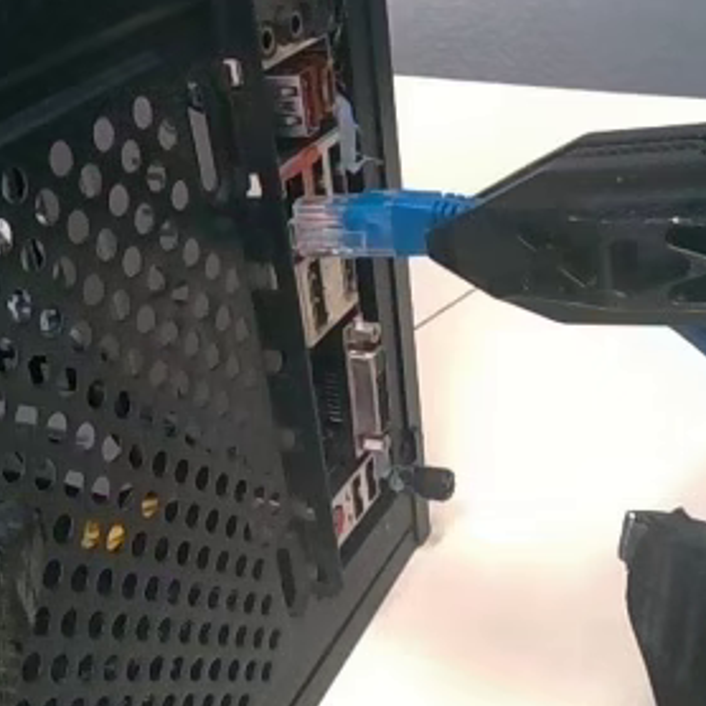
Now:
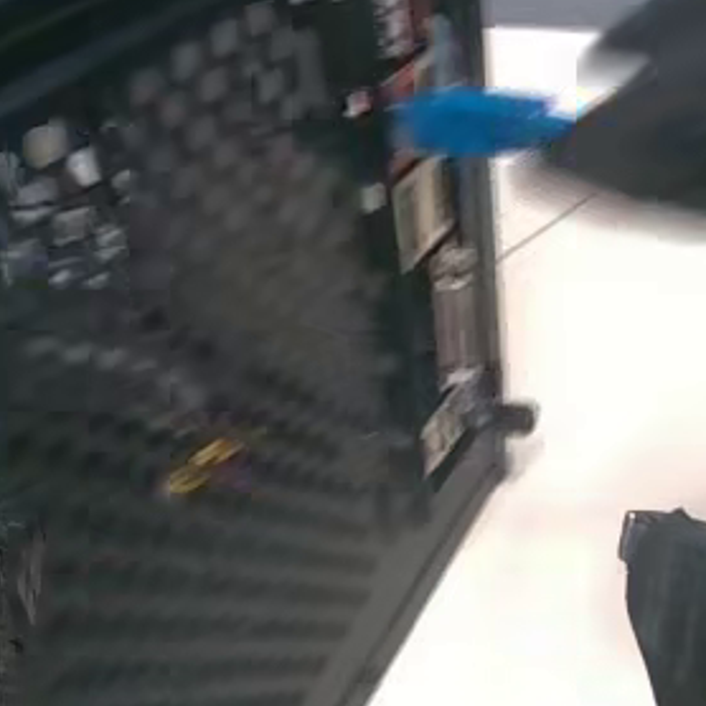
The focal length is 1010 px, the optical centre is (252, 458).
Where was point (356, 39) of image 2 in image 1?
[254, 122]
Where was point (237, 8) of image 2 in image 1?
[123, 101]
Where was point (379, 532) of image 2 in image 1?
[287, 600]
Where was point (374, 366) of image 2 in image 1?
[279, 438]
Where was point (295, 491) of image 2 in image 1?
[192, 568]
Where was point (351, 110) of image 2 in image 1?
[252, 190]
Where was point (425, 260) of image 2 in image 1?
[333, 332]
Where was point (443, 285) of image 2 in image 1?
[354, 355]
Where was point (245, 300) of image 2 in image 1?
[133, 384]
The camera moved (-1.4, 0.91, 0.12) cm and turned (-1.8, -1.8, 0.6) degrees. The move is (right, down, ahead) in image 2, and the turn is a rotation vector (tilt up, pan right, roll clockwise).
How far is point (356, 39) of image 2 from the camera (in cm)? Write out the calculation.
In image 1: (254, 122)
Lens distortion: small
Corrected for the turn = (254, 122) rotated by (1.8, 1.8, -0.6) degrees = (282, 86)
Parallax in x = 282 - 356 = -74 px
Pixels from centre = 282 - 252 = 30 px
Depth = (focal length * move right - pixels from centre * move ahead) / parallax = (1010 * (-1.4) - 30 * 0.12) / (-74) = (-1414 - 3.6) / (-74) = -1417.6 / (-74) = 19.2 cm
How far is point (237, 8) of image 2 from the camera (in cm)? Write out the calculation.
In image 1: (123, 101)
Lens distortion: small
Corrected for the turn = (123, 101) rotated by (1.8, 1.8, -0.6) degrees = (150, 67)
Parallax in x = 150 - 237 = -87 px
Pixels from centre = 150 - 252 = -102 px
Depth = (focal length * move right - pixels from centre * move ahead) / parallax = (1010 * (-1.4) - (-102) * 0.12) / (-87) = (-1414 - (-12.24)) / (-87) = -1401.76 / (-87) = 16.1 cm
